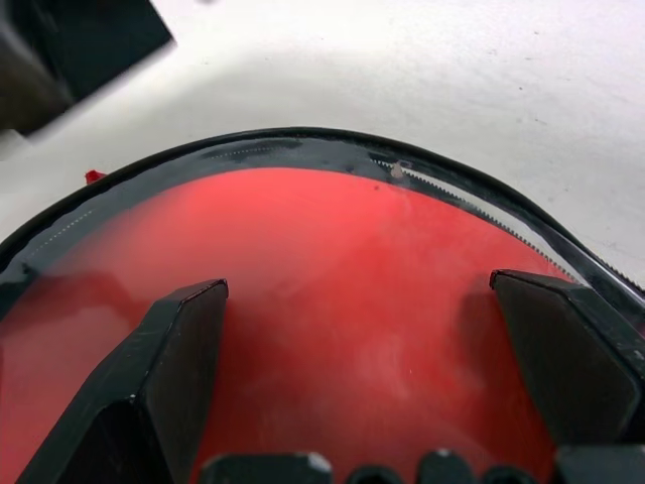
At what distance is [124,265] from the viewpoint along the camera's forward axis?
0.118 m

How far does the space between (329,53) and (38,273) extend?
182 mm

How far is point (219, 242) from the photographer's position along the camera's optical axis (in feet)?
0.401

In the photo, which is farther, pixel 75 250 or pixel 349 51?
pixel 349 51

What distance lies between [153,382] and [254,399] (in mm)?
37

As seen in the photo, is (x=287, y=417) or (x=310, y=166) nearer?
(x=287, y=417)

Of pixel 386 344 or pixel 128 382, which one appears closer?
pixel 128 382

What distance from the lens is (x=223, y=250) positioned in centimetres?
12.1

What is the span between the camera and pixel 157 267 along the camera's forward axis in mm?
116

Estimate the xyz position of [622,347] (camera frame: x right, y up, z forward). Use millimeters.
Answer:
(49, -16, 62)

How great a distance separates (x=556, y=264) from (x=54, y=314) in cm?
14.2

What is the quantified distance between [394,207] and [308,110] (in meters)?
0.089

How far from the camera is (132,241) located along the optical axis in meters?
0.121

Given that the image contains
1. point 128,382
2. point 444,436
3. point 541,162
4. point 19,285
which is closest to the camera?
point 128,382

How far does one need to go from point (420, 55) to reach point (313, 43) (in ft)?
0.203

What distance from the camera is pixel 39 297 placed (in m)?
0.113

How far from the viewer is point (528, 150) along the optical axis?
168mm

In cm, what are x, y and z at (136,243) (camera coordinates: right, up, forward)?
(-5.5, 0.1, 12.0)

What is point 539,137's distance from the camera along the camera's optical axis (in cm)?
17.4

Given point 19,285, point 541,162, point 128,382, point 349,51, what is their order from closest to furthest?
1. point 128,382
2. point 19,285
3. point 541,162
4. point 349,51

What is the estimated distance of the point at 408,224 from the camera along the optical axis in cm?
12.0

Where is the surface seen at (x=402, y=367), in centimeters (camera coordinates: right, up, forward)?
(2.1, -3.0, 9.8)

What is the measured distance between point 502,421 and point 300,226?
0.244ft
